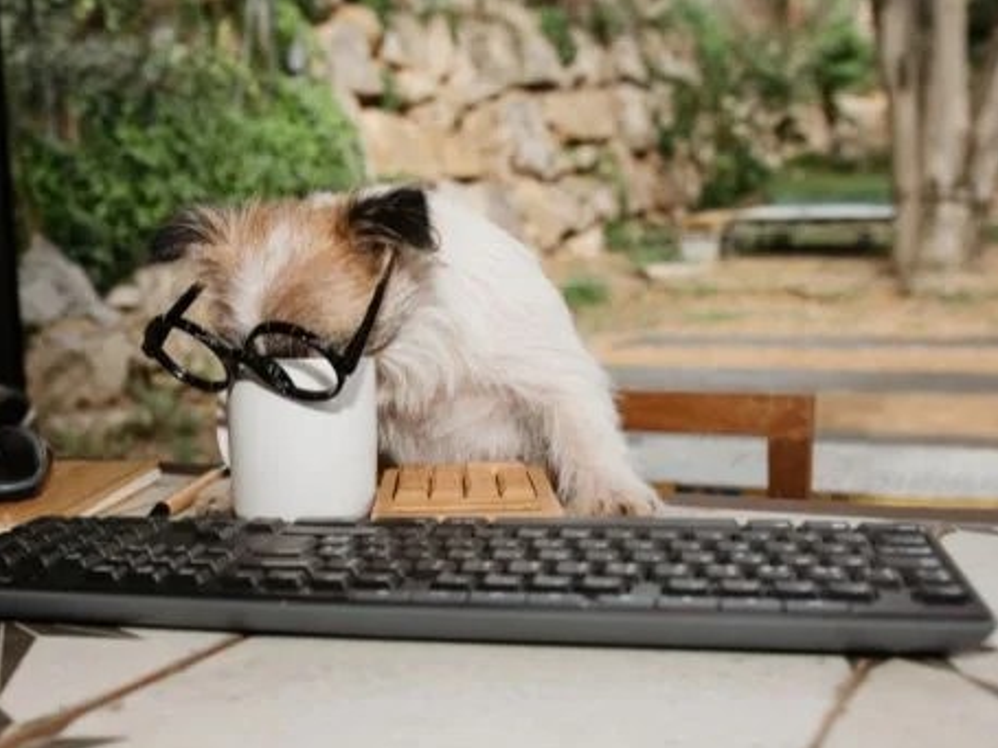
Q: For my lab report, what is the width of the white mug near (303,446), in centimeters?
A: 9.3 centimeters, roughly.
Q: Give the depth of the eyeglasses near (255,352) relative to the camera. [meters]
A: Roughly 0.934 meters.
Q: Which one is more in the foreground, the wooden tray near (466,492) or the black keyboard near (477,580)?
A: The black keyboard, I think.
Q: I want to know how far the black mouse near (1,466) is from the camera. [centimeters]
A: It's about 99.4 centimeters away.
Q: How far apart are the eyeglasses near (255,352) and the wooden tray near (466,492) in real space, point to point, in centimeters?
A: Best guess: 14.1 centimeters.
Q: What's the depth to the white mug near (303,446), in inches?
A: Its depth is about 36.8 inches.
